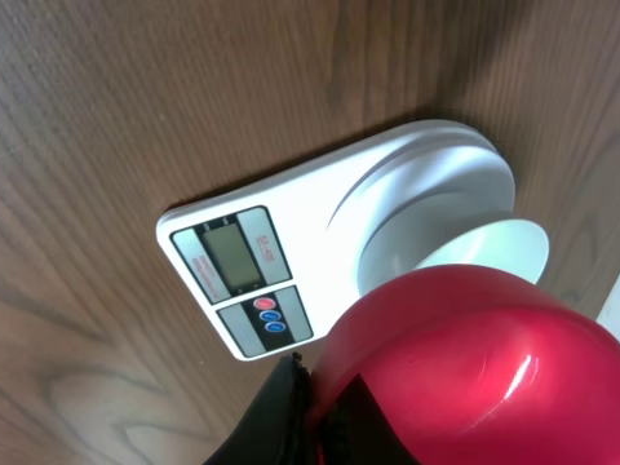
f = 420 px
Query: Compare the depth of point (x=463, y=125) and point (x=584, y=87); which is closer to the camera?
Result: point (x=463, y=125)
Query: Estimate depth: point (x=413, y=247). No need to be exact.
Result: 22 centimeters
Query: Which is the closer of the two, point (x=472, y=220) or point (x=408, y=385)?
Result: point (x=408, y=385)
